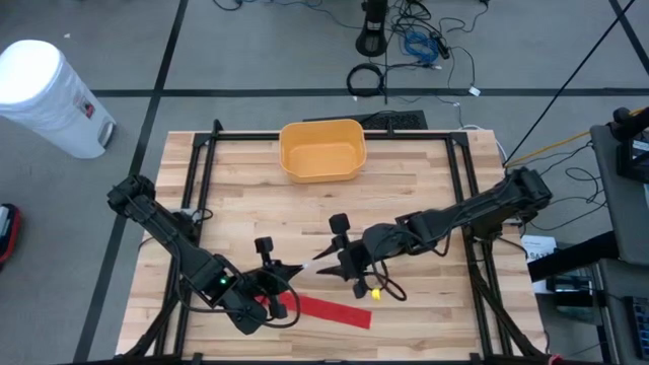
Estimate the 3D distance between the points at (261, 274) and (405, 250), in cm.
30.4
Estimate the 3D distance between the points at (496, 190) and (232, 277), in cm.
54.7
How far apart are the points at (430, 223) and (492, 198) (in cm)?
12.9
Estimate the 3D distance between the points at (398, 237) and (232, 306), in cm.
32.5
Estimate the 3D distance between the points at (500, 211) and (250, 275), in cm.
61.2
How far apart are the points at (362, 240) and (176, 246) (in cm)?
37.4
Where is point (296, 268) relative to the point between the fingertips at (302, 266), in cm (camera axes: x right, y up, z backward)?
-1.4, -0.2, 1.1
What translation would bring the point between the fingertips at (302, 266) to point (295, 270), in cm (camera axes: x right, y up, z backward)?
-1.5, -0.3, 2.3
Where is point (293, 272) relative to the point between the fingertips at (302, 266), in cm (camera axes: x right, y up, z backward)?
-1.9, -0.7, 2.8
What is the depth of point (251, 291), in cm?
67.3
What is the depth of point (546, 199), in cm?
66.2
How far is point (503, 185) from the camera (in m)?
0.64
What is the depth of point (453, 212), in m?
0.65
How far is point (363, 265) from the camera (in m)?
0.66
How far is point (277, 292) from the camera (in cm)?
65.2
